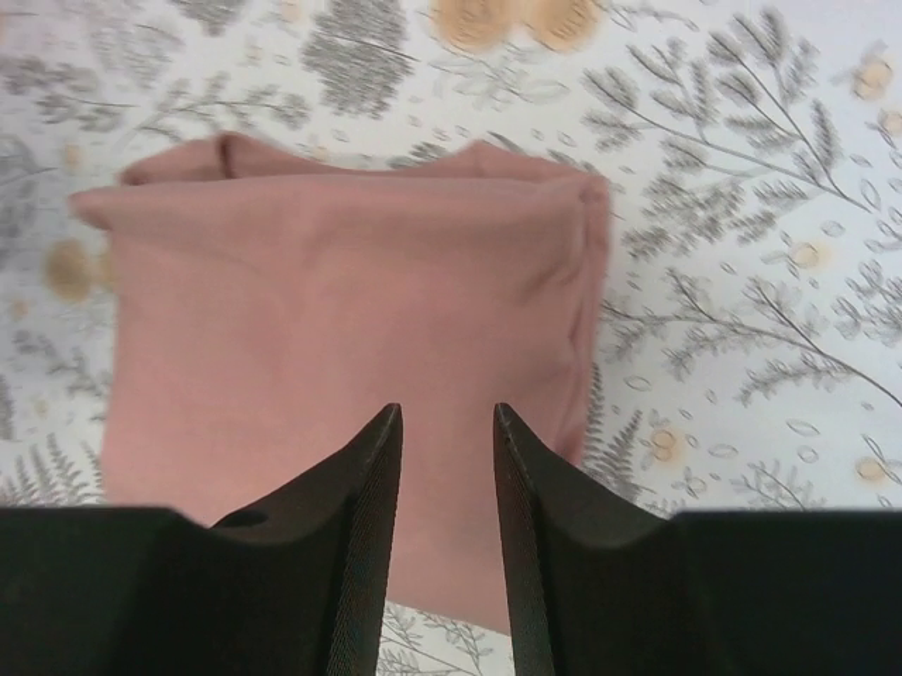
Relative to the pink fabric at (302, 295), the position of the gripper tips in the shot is lower.
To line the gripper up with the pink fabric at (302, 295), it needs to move 0.069m left.
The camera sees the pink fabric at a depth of 0.259m.
